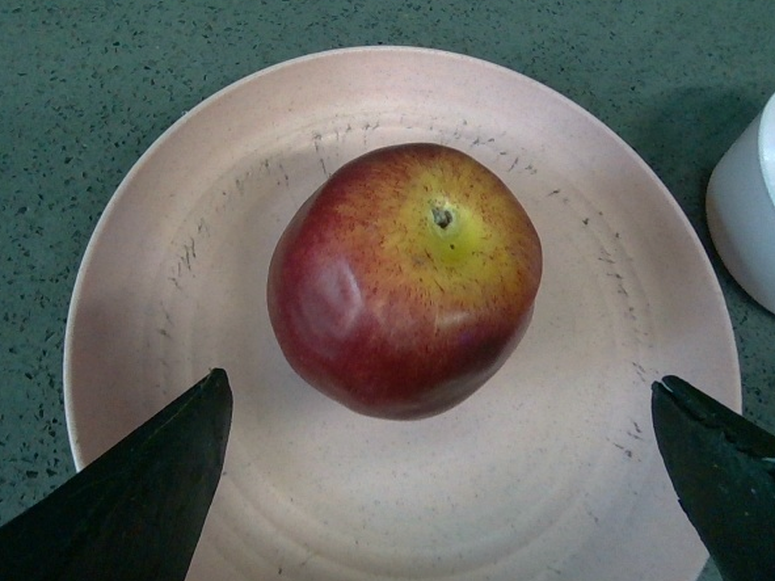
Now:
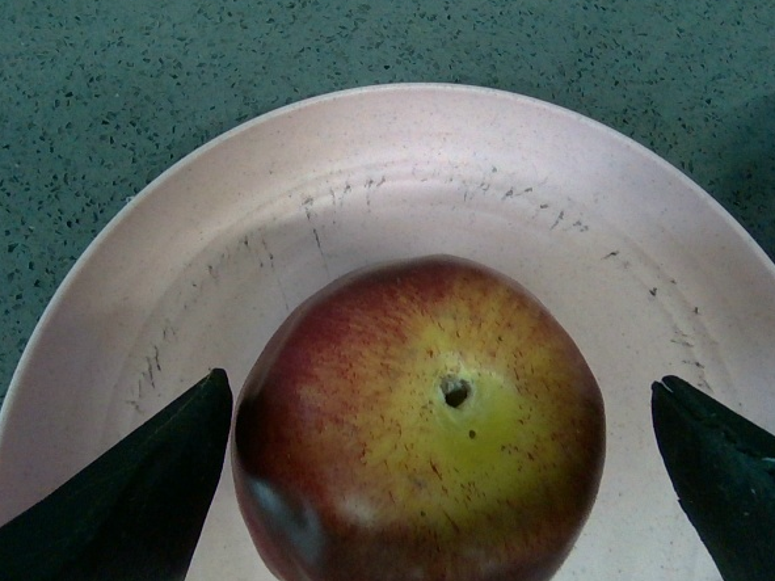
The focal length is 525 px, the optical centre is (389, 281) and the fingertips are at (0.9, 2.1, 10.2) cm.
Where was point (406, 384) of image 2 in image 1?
[410, 204]
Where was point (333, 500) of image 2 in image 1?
[360, 272]
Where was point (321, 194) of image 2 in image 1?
[328, 132]
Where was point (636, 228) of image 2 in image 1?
[573, 172]
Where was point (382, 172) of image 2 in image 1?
[377, 118]
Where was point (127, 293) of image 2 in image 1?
[174, 191]
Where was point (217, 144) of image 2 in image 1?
[251, 79]
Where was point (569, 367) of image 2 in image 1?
[517, 212]
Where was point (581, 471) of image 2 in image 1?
[524, 272]
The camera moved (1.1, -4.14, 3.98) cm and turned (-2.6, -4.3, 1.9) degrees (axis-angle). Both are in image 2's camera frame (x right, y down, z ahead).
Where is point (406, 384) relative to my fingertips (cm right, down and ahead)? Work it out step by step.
Match in image 1: (410, 204)
Lens distortion: small
Without the rotation = (410, 204) rotated by (2.6, 4.3, -1.9) degrees = (447, 178)
Disparity in y = 178 − 384 = -206 px
Pixels from centre = 178 − 281 = -103 px
Depth = (focal length × move down − pixels from centre × move ahead) / disparity = (525 × (-4.14) − (-103) × 3.98) / (-206) = (-2173.5 − (-409.94)) / (-206) = -1763.56 / (-206) = 8.6 cm
Right of the camera = (x − centre x) × depth / focal length = (406 − 389) × 8.6 / 525 = 0.3 cm
Down from the camera = (y − centre y) × depth / focal length = (384 − 281) × 8.6 / 525 = 1.7 cm
From the fingertips = (right, down, depth) − fingertips = (0.3, 1.7, 8.6) − (0.9, 2.1, 10.2) = (-0.6, -0.4, -1.6) cm
Between the fingers? maybe
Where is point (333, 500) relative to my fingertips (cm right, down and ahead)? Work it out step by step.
Match in image 1: (360, 272)
Lens distortion: small
Without the rotation = (360, 272) rotated by (2.6, 4.3, -1.9) degrees = (399, 248)
Disparity in y = 248 − 500 = -252 px
Pixels from centre = 248 − 281 = -33 px
Depth = (focal length × move down − pixels from centre × move ahead) / disparity = (525 × (-4.14) − (-33) × 3.98) / (-252) = (-2173.5 − (-131.34)) / (-252) = -2042.16 / (-252) = 8.1 cm
Right of the camera = (x − centre x) × depth / focal length = (333 − 389) × 8.1 / 525 = -0.9 cm
Down from the camera = (y − centre y) × depth / focal length = (500 − 281) × 8.1 / 525 = 3.4 cm
From the fingertips = (right, down, depth) − fingertips = (-0.9, 3.4, 8.1) − (0.9, 2.1, 10.2) = (-1.8, 1.3, -2.1) cm
Between the fingers? yes
